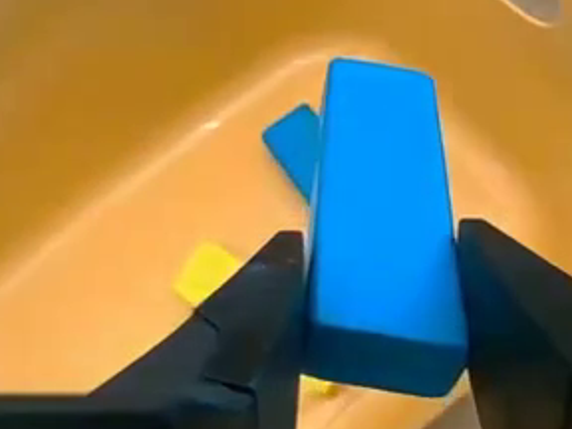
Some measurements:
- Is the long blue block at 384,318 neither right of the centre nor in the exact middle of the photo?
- no
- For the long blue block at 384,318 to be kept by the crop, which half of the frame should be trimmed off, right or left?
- left
